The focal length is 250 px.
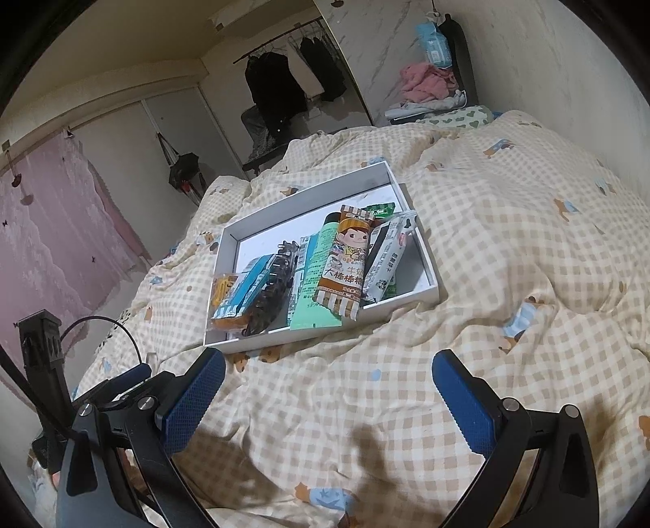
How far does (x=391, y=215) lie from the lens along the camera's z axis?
257 mm

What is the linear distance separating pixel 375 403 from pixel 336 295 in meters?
0.090

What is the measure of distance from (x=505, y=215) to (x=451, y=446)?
184 millimetres

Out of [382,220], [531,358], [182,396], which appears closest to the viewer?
[182,396]

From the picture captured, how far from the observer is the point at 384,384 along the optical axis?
0.162m

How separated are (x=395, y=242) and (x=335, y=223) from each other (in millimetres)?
82

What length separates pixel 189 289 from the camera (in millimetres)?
337

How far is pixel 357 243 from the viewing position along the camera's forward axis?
0.242 metres

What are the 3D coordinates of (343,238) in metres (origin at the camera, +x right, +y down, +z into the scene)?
(0.019, -0.034, 0.243)

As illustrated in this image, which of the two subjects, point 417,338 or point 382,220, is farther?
point 382,220

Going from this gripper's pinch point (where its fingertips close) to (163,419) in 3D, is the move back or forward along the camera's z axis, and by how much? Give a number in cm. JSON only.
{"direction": "back", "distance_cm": 7.5}

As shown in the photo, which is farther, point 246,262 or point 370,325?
point 246,262

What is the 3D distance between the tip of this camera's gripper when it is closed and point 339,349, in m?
0.086

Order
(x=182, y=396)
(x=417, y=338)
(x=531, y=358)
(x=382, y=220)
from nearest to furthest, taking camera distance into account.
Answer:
1. (x=182, y=396)
2. (x=531, y=358)
3. (x=417, y=338)
4. (x=382, y=220)

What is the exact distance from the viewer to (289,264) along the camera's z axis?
0.293 meters

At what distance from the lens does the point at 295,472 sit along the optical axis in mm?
149

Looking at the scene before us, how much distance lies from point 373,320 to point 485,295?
97 mm

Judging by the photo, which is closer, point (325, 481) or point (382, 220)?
point (325, 481)

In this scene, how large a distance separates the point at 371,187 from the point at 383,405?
0.268 metres

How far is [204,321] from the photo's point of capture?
0.301 meters

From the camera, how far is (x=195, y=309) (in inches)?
12.32

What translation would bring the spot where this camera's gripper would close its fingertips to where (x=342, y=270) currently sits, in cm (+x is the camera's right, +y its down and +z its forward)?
(1.5, -3.9, 9.0)

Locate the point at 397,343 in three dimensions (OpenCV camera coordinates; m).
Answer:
(0.053, 0.051, 0.172)

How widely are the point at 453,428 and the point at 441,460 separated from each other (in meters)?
0.021

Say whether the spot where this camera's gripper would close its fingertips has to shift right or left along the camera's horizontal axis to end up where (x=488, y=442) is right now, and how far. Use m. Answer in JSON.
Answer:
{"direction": "right", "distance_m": 0.049}

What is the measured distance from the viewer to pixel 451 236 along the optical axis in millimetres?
203

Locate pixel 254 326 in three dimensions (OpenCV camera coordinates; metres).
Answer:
(-0.071, 0.055, 0.249)
